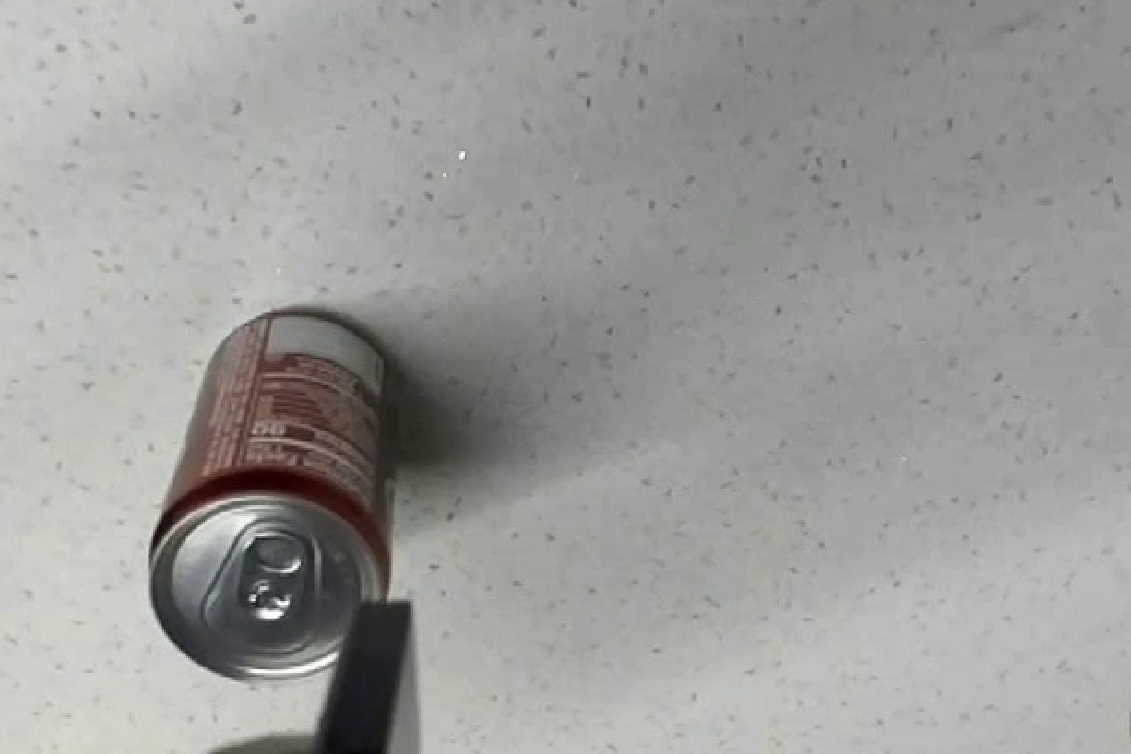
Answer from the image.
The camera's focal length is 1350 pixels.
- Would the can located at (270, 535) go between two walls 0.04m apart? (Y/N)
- N
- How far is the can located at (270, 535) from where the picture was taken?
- approximately 30.9cm
